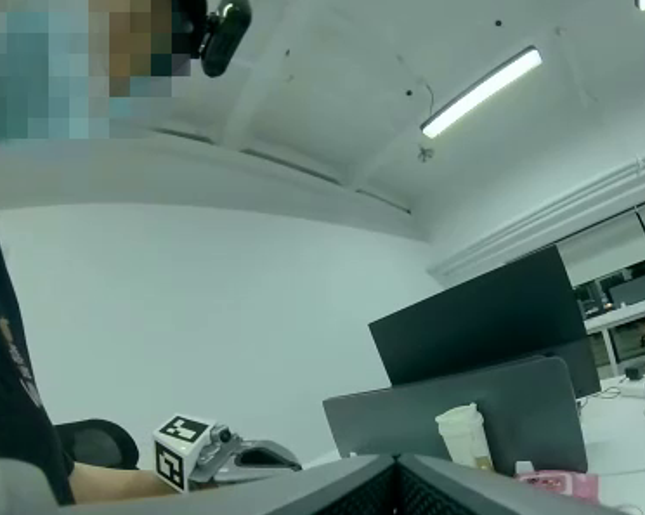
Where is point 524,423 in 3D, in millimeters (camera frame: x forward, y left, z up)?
(310, -354, -290)

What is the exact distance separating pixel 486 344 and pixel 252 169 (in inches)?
108.10

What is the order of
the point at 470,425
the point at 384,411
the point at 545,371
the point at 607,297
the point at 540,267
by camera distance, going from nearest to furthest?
1. the point at 545,371
2. the point at 470,425
3. the point at 540,267
4. the point at 384,411
5. the point at 607,297

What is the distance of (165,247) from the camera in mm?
1879

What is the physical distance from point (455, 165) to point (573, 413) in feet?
12.18

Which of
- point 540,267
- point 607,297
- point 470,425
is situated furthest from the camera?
point 607,297

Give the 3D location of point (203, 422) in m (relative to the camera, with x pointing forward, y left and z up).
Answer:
(0.312, 0.174, -0.208)

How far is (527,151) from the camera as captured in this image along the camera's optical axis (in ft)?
8.27

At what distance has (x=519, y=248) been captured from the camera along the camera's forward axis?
2646 millimetres

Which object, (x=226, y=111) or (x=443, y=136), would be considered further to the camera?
(x=443, y=136)

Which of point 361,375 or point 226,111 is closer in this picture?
point 361,375

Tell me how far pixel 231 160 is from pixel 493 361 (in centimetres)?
281.2

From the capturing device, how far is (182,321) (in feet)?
5.40

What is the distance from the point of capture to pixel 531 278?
46.6 centimetres

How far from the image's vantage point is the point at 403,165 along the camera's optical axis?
340.5 cm

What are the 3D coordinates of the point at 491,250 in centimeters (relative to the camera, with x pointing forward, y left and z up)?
(284.4, -205.4, 17.8)

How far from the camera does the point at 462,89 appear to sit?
2.34 m

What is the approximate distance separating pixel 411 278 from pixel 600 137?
2.74 meters

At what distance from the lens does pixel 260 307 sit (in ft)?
6.40

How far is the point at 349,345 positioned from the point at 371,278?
854 mm

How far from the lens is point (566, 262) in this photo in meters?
2.33

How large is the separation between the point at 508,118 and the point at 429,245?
2.00 metres

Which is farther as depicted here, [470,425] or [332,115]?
[332,115]
